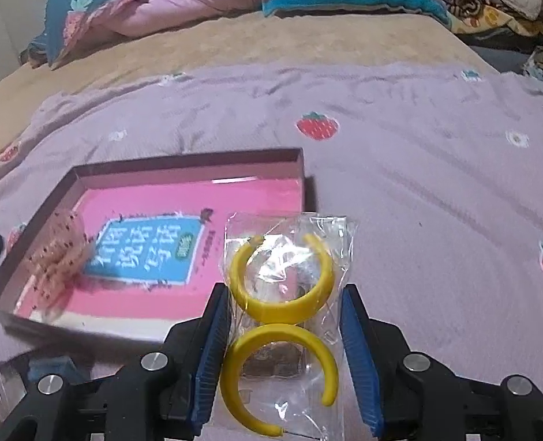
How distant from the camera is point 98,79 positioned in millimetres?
832

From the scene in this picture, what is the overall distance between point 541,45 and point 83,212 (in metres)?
1.824

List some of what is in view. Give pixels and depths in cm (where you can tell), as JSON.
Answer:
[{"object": "purple blanket", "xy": [461, 186], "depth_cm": 33.3}, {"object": "dotted mesh bow", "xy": [60, 261]}]

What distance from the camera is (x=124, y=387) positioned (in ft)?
0.215

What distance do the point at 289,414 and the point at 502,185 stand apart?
0.343 meters

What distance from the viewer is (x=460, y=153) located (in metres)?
0.374

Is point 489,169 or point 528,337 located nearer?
point 528,337

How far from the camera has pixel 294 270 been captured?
0.122 meters

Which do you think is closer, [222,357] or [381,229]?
[222,357]

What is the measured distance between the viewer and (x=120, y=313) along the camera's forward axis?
11.16 inches

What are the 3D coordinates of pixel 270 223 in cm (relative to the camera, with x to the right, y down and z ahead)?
(0.0, 0.1, 13.7)

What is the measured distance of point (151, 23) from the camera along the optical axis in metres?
1.114

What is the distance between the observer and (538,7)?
986mm

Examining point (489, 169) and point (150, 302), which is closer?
point (150, 302)

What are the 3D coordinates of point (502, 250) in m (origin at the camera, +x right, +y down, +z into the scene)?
(0.206, 0.029, 0.269)

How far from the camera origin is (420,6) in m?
0.938

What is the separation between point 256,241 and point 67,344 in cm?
23.5

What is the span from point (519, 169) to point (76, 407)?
17.37 inches
